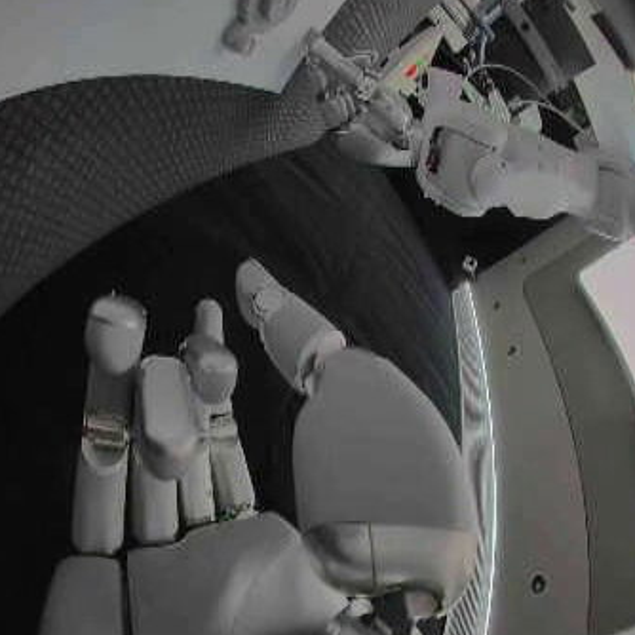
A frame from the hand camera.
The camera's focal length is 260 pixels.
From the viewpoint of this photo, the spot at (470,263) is 2.8 m away.
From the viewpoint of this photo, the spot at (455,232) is 2.7 m away.
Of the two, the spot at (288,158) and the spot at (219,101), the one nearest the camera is the spot at (219,101).
